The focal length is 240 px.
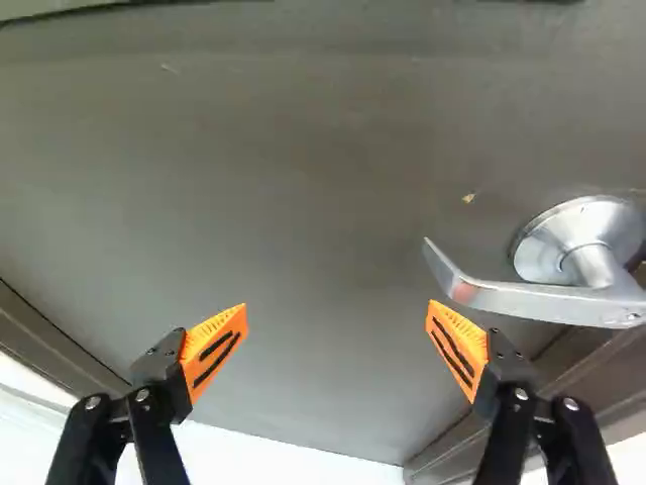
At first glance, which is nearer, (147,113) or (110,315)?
(147,113)

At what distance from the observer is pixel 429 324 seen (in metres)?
0.181

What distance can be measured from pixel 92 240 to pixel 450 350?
1.350ft

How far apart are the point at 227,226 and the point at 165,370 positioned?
16.1cm

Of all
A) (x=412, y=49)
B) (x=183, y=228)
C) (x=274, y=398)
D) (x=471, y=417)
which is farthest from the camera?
(x=274, y=398)

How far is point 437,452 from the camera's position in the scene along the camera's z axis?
535 millimetres

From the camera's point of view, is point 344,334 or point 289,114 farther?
point 344,334

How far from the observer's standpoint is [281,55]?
0.148 meters

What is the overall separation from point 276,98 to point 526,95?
6.12 inches

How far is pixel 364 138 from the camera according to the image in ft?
0.556

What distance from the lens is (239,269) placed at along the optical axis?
0.281 meters

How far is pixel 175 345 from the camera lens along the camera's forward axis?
0.386 feet

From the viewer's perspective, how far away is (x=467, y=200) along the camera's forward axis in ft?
0.604

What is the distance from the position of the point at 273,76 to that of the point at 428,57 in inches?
3.77

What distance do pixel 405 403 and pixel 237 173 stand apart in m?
0.474

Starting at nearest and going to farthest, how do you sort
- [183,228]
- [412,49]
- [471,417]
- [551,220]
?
[412,49] → [551,220] → [183,228] → [471,417]

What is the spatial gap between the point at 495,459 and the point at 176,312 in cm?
42.1

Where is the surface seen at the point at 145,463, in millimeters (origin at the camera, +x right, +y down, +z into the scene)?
(-62, 70, 78)

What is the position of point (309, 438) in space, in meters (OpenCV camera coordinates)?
(-0.069, 0.571, 0.739)

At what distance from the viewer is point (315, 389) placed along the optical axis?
473mm

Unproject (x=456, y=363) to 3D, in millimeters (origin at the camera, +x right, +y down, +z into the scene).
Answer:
(73, 64, 139)

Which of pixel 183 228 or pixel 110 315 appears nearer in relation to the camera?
pixel 183 228

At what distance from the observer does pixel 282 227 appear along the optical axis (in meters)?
0.232
